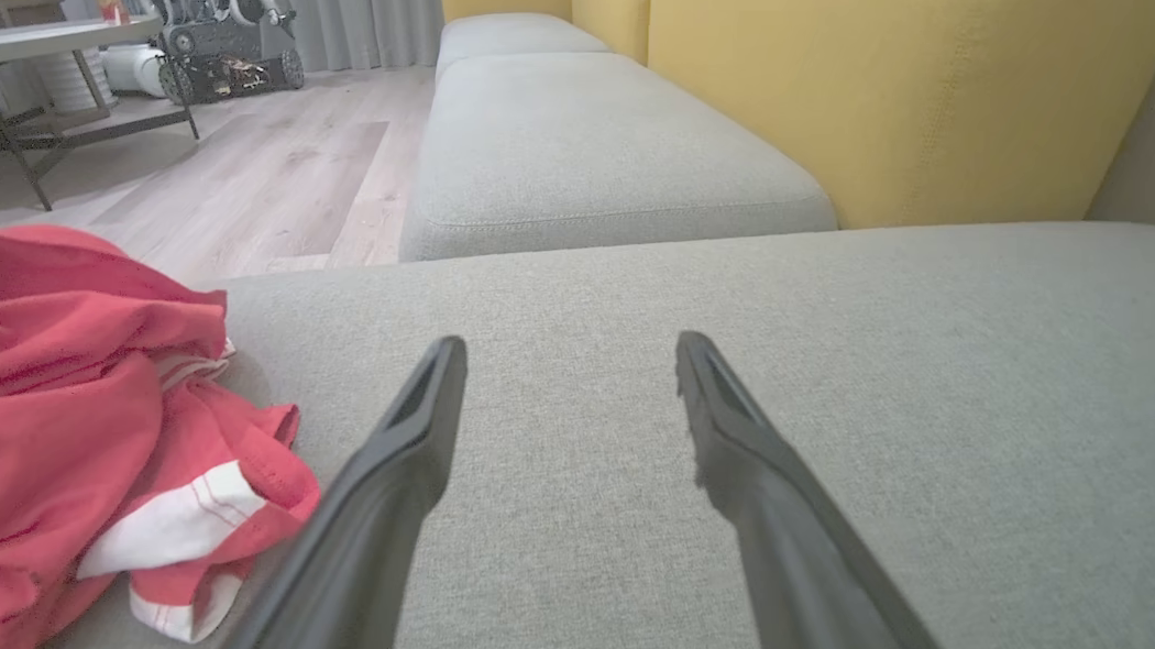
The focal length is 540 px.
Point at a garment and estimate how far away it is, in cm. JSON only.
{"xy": [28, 413], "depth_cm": 18.9}
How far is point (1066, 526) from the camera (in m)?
0.23
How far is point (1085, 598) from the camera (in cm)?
20.4
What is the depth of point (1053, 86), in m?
0.57
